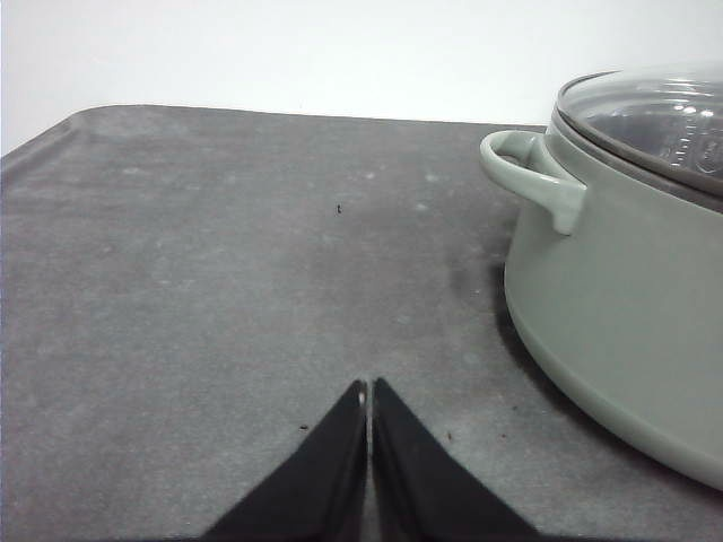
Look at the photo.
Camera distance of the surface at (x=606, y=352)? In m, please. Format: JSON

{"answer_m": 0.229}

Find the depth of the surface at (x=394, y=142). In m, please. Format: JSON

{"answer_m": 0.638}

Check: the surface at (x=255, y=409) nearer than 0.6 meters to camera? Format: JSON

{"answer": true}

